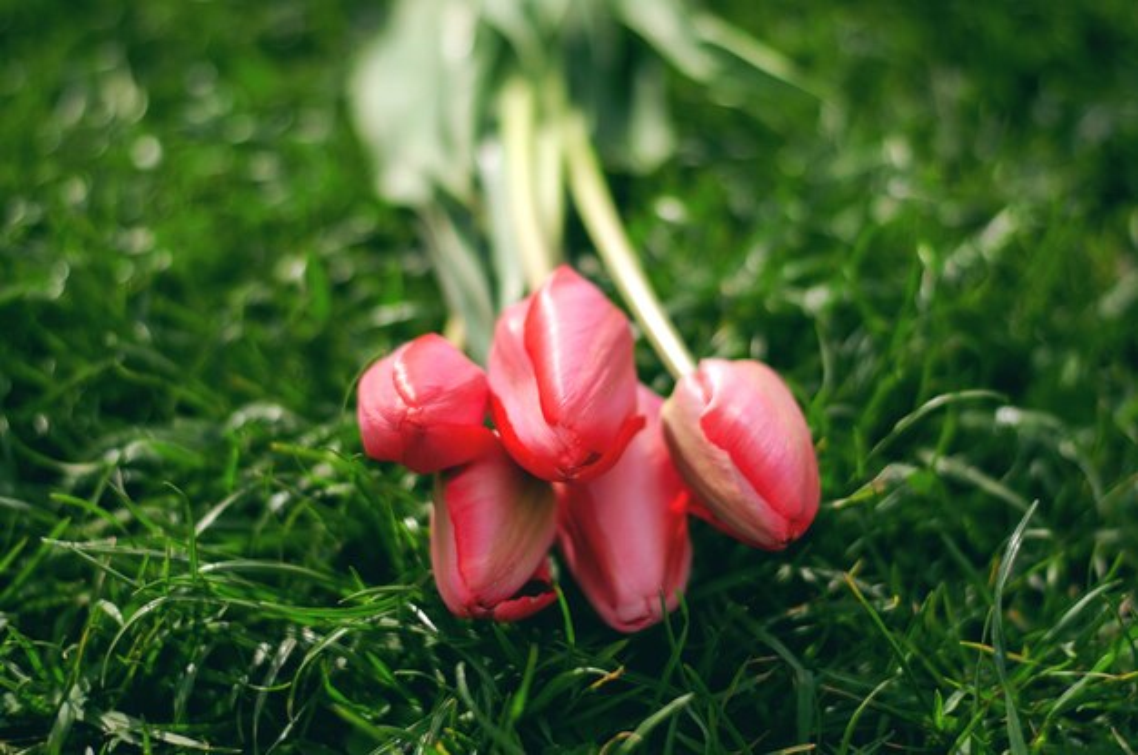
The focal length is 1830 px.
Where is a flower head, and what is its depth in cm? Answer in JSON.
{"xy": [564, 381], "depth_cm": 45.4}
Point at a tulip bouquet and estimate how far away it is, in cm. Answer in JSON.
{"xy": [584, 459], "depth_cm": 45.4}
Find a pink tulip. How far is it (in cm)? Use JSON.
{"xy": [629, 532], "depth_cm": 47.1}
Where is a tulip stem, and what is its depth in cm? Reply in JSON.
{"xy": [618, 248], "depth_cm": 58.2}
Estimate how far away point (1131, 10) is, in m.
0.77
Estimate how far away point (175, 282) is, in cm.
63.7
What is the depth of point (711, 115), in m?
0.75
